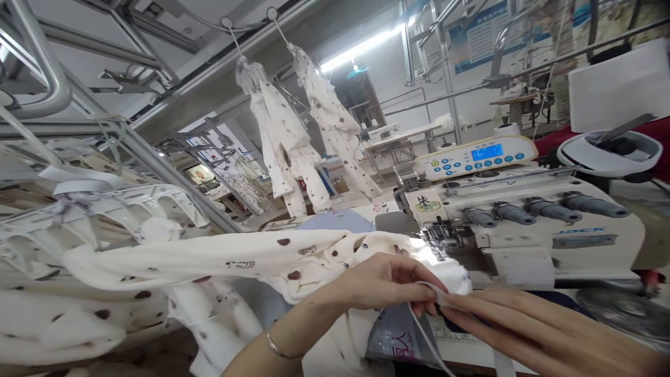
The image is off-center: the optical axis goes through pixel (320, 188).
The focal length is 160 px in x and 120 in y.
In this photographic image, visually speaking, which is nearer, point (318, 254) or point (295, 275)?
point (295, 275)

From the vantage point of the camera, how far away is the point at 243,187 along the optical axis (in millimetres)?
3211

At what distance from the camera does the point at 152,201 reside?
1.017 ft

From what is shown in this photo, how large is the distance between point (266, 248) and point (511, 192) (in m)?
0.423

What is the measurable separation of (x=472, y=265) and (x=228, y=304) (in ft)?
1.578

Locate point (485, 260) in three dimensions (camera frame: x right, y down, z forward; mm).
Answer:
(243, 141, 243)

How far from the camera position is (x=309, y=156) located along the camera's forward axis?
40.56 inches

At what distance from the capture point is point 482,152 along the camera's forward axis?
0.887 feet

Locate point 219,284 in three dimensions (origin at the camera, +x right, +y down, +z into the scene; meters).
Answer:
(-0.225, 0.278, 0.362)

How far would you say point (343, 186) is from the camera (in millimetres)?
2818

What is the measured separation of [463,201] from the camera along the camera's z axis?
24.7cm

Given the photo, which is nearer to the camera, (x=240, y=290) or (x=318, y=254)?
(x=318, y=254)

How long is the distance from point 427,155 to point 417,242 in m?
0.204

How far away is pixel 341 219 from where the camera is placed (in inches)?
27.58

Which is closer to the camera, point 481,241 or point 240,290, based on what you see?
point 481,241

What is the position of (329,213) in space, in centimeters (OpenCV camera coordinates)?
(4.0, 15.6, 78.2)

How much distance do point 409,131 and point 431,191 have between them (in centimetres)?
254.6

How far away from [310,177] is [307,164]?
0.106 metres

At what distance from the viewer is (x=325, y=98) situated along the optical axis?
867 millimetres

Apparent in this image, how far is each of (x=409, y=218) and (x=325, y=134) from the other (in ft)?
3.082

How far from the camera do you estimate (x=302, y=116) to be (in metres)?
2.381

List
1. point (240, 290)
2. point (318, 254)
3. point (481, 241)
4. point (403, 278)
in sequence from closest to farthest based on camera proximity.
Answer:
point (403, 278)
point (481, 241)
point (318, 254)
point (240, 290)

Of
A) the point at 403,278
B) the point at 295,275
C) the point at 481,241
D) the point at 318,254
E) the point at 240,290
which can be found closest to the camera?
the point at 403,278
